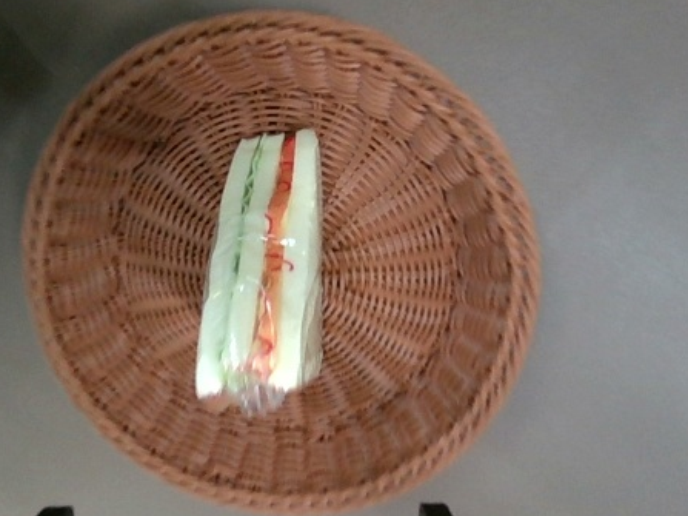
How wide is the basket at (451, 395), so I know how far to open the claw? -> approximately 11.5 in
